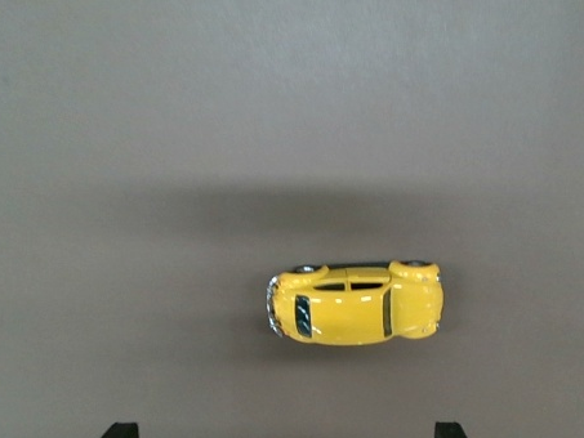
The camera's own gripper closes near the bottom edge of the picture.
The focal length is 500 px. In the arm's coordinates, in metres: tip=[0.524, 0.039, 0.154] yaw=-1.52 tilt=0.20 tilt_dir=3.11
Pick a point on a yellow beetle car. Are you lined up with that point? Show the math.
Yellow beetle car: pixel (351, 302)
Where the gripper would land: (306, 277)
Error right in the image ~ 0.026 m
Error up in the image ~ -0.010 m
Image right, in the arm's axes = (cos(yaw), sin(yaw)) = (cos(-1.52), sin(-1.52)) = (0.051, -0.999)
Image up, in the arm's axes = (-sin(yaw), cos(yaw)) = (0.999, 0.051)
Move = error right * image right + error up * image up = 0.026 * (0.051, -0.999) + (-0.010) * (0.999, 0.051) = (-0.009, -0.026) m
New position = tip + move = (0.524, 0.039) + (-0.009, -0.026) = (0.515, 0.013) m
Length of the move = sqrt((-0.009)**2 + (-0.026)**2) = 0.028 m
Lined up (within 0.02 m)? 0.028 >= 0.02, so no
